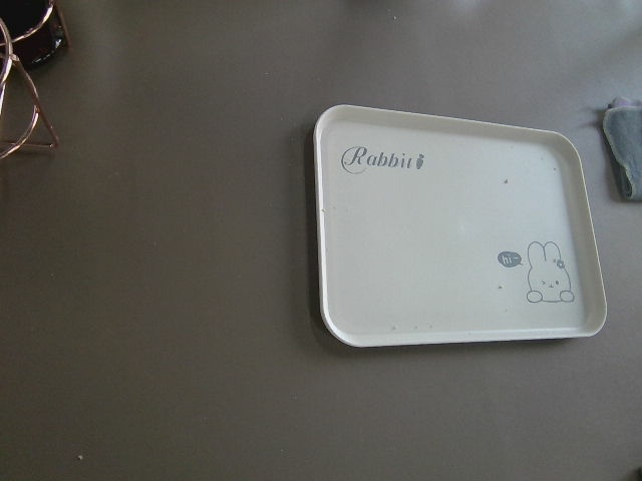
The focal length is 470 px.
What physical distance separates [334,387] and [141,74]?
0.305 meters

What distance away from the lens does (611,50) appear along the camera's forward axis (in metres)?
0.589

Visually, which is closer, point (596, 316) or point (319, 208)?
point (319, 208)

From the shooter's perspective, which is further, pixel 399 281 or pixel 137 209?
pixel 399 281

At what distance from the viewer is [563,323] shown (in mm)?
466

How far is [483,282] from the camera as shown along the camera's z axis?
0.448 metres

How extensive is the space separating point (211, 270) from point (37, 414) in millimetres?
152

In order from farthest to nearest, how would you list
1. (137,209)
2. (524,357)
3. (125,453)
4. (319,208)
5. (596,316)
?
(596,316), (524,357), (319,208), (137,209), (125,453)

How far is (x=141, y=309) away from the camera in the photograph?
1.147ft

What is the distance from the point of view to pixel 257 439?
354 mm

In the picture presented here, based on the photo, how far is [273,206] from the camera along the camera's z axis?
400mm

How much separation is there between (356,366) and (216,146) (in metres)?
0.220

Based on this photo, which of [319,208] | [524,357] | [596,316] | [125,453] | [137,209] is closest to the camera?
[125,453]

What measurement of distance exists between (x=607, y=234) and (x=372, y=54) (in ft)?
1.062

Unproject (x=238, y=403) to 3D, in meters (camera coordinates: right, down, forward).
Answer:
(-0.063, 0.122, 0.355)

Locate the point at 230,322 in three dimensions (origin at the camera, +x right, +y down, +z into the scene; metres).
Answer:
(-0.072, 0.062, 0.367)

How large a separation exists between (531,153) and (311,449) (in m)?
0.376

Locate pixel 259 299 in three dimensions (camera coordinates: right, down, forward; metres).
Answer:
(-0.050, 0.045, 0.378)

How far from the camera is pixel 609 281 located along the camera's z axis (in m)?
0.500

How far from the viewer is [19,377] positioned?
12.41 inches

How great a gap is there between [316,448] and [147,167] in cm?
26.0

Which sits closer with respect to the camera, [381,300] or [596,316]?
[381,300]

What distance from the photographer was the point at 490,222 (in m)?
0.467
